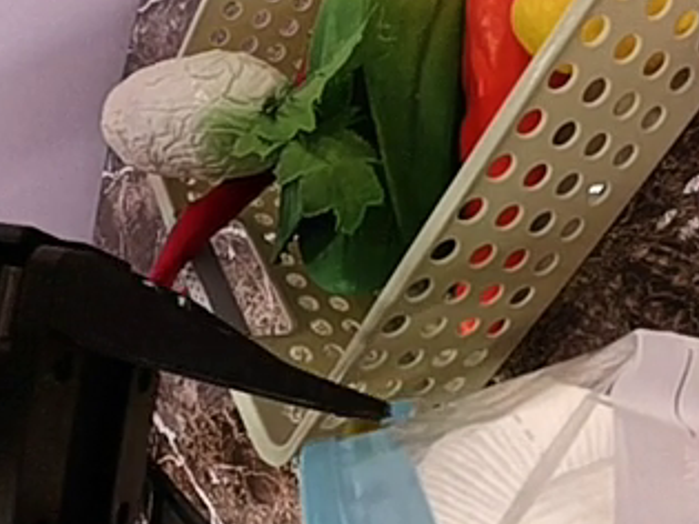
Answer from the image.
The pale green basket at pixel (662, 67) — depth?
[1] 20 centimetres
[2] 29 centimetres
[3] 43 centimetres
[4] 13 centimetres
Answer:
1
Does the radish at pixel (187, 114) lie farther from the camera than the surface at (502, 252)?
[1] Yes
[2] No
Answer:
1
Depth estimate for the surface at (462, 252), please.
[1] 36 centimetres
[2] 62 centimetres
[3] 22 centimetres
Answer:
3
Say how far the radish at pixel (187, 114) is from the pale green basket at pixel (662, 67).
[1] 8 centimetres
[2] 17 centimetres
Answer:
2
what depth is the surface at (440, 285) at
[1] 11 centimetres
[2] 22 centimetres
Answer:
2
please estimate depth for the surface at (535, 123)
[1] 41 centimetres
[2] 19 centimetres
Answer:
2
the depth at the surface at (600, 318)?
[1] 47 centimetres
[2] 25 centimetres
Answer:
2
